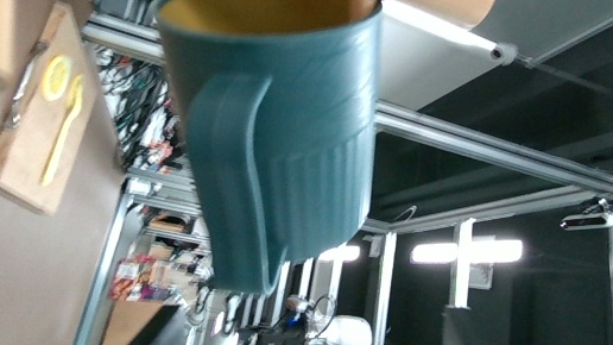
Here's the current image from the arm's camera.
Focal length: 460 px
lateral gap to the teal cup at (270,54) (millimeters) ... left by 12
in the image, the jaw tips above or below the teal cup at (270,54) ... below
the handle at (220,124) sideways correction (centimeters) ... left by 2.6
